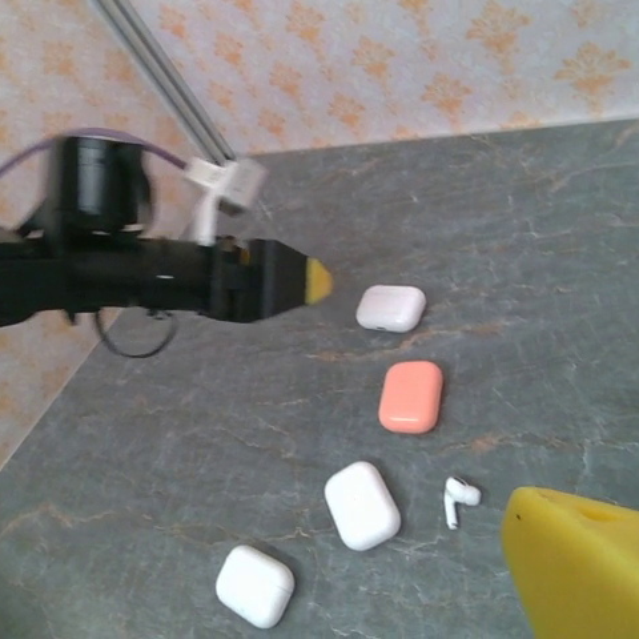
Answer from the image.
Q1. Please identify whether the white charging case located at (392, 309) or the white earbud is farther from the gripper's fingertips.
A1. the white charging case

Q2. What's the horizontal direction, as seen in this image, that the pink case located at (410, 402) should be moved to line up with the gripper?
A2. left

